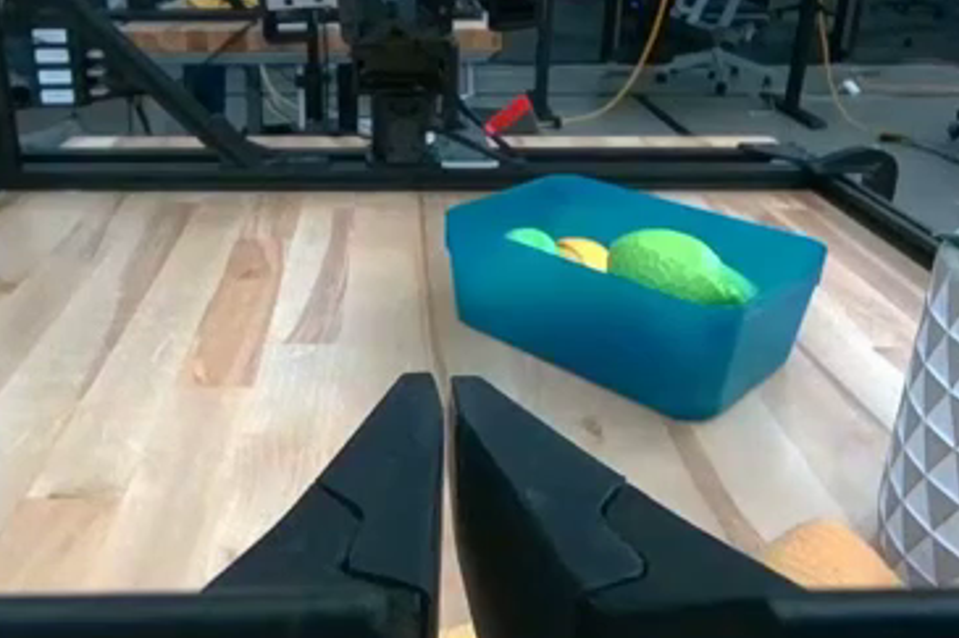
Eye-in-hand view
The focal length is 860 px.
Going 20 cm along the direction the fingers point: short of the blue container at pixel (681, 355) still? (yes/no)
yes
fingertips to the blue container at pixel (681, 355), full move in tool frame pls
right: 0.134 m; down: 0.130 m; forward: 0.276 m
